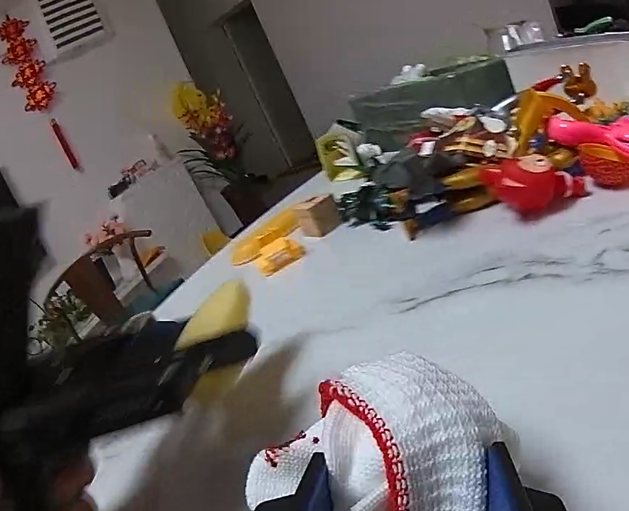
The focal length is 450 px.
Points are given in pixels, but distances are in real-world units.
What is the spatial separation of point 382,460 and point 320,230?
0.367 meters

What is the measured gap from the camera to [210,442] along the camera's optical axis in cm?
25.1

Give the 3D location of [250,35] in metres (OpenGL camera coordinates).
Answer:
(-0.699, 2.123, -3.879)

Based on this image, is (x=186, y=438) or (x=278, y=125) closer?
(x=186, y=438)

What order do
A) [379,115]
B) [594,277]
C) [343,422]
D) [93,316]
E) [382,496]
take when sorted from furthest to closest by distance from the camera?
[93,316] → [379,115] → [594,277] → [343,422] → [382,496]

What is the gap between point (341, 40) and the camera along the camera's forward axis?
341.1 centimetres

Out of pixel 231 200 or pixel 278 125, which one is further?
pixel 278 125

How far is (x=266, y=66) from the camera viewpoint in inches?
159.23

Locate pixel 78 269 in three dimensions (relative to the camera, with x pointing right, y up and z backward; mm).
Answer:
(-1012, -6, -1710)

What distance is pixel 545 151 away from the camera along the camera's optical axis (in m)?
0.351

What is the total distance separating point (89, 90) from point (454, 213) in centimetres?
283.3

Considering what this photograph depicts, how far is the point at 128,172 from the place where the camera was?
266.6 cm

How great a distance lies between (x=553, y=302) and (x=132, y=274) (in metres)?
2.596

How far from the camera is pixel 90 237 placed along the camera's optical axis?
2458mm

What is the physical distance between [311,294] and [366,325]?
0.086 m

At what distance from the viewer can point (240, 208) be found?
3.142 meters

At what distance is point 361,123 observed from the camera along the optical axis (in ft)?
2.197

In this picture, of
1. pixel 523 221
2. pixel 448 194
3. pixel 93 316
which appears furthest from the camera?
pixel 93 316

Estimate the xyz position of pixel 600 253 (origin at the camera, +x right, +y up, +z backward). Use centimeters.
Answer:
(17.5, 0.8, -23.5)

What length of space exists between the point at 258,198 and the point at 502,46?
8.256 ft

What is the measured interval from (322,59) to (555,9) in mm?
1925

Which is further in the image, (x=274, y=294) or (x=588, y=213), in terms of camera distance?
(x=274, y=294)

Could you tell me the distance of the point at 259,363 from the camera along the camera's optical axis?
11.94 inches
